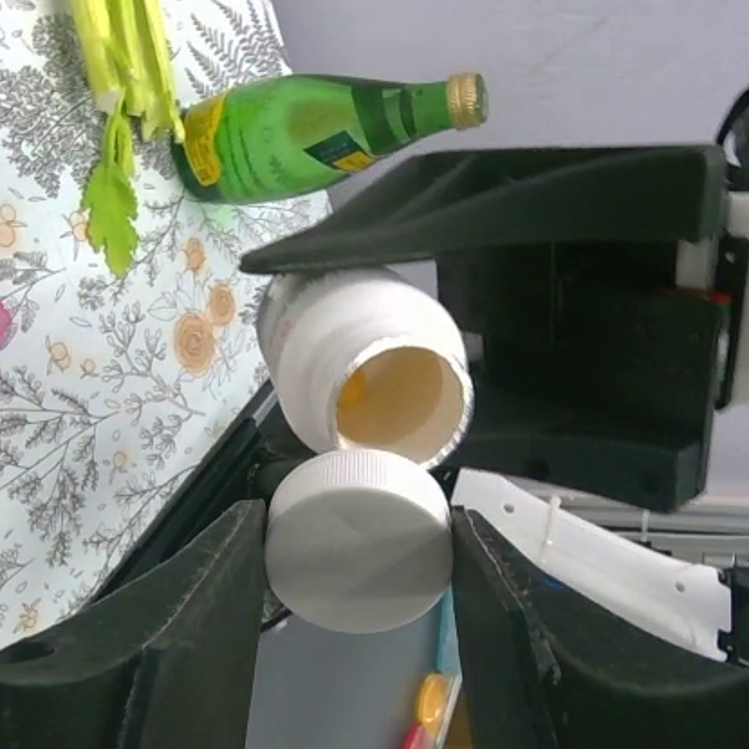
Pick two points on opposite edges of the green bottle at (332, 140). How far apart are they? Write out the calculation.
Actual size ≈ 5.6 cm
Endpoints: (320, 76), (340, 178)
Size in pixels = √((340 - 320)² + (178 - 76)²) = 104 px
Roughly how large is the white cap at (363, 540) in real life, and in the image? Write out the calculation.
Actual size ≈ 3.6 cm
Endpoints: (266, 540), (450, 540)
Size in pixels = 450 - 266 = 184 px
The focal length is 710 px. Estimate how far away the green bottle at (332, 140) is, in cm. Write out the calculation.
Distance = focal length · actual size / size in pixels = 710 · 5.6 / 104 = 38.2 cm
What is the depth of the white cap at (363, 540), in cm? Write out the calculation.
Distance = focal length · actual size / size in pixels = 710 · 3.6 / 184 = 13.9 cm
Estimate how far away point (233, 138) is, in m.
0.404
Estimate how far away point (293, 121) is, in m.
0.391
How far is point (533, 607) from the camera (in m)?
0.090
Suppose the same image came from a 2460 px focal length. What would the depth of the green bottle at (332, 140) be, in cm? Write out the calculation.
Distance = focal length · actual size / size in pixels = 2460 · 5.6 / 104 = 132.5 cm
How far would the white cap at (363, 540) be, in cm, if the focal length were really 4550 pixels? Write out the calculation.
Distance = focal length · actual size / size in pixels = 4550 · 3.6 / 184 = 89.0 cm
